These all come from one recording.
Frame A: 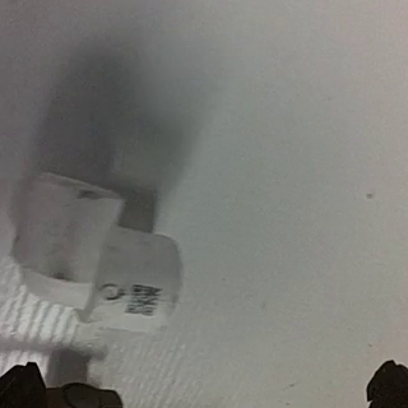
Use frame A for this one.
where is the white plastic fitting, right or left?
left
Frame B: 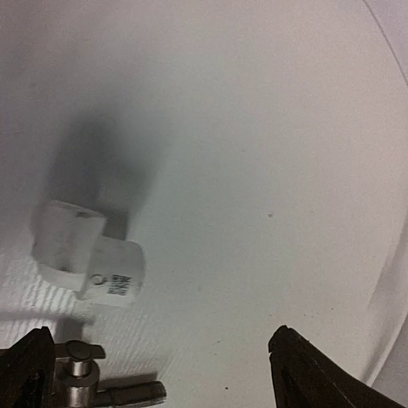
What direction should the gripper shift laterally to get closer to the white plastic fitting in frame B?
left
